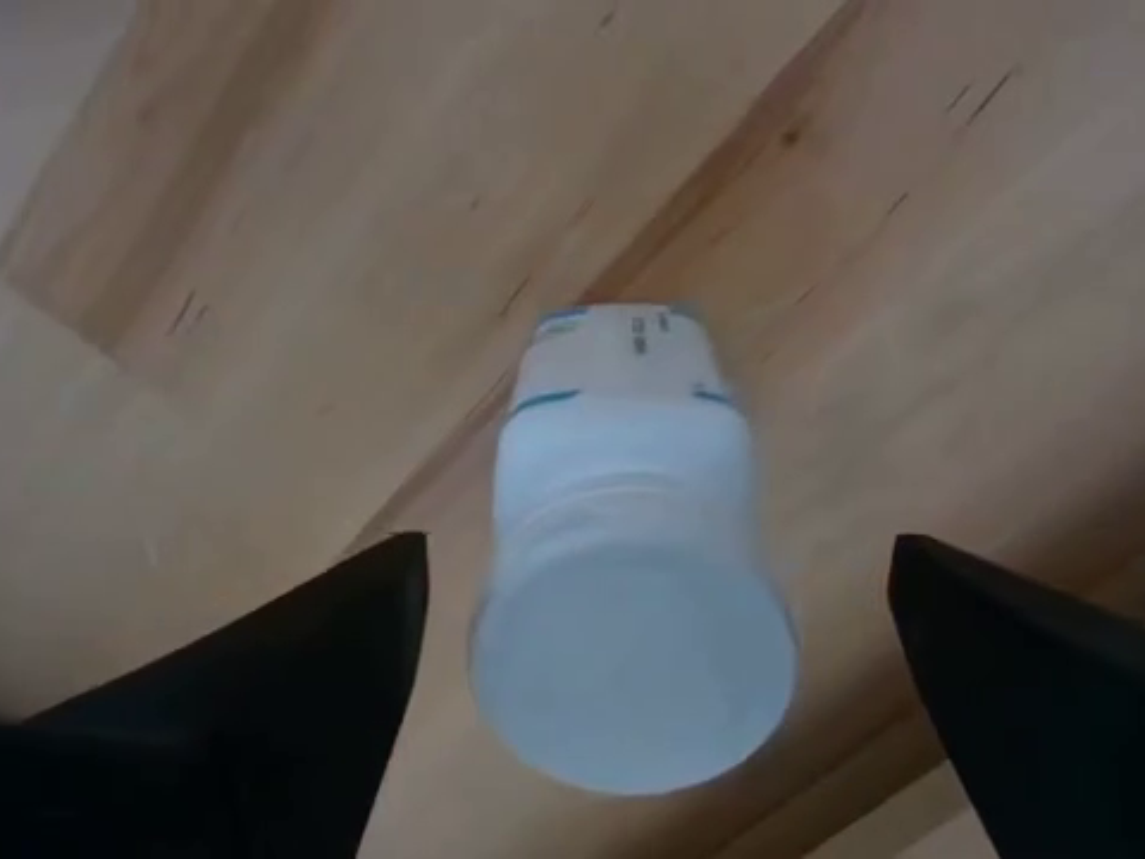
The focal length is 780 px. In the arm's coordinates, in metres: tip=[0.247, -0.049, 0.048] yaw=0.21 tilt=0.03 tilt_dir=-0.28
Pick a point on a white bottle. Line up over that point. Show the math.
White bottle: at (630, 607)
Going straight down, the gripper lands at: (670, 572)
Offset right in the image ≈ -0.007 m
Offset up in the image ≈ 0.009 m, ignoring height (the point only appears below the landing spot because of the viewpoint)
Image right, in the arm's axes = (cos(yaw), sin(yaw)) = (cos(0.21), sin(0.21)) = (0.978, 0.208)
Image up, in the arm's axes = (-sin(yaw), cos(yaw)) = (-0.208, 0.978)
Move = offset right · image right + offset up · image up = -0.007 · (0.978, 0.208) + 0.009 · (-0.208, 0.978) = (-0.009, 0.007) m
Target = tip + move = (0.247, -0.049) + (-0.009, 0.007) = (0.238, -0.042) m
Distance to move = √((-0.009)² + 0.007²) = 0.011 m
Already lined up (within 0.02 m)? 0.011 < 0.02, so yes
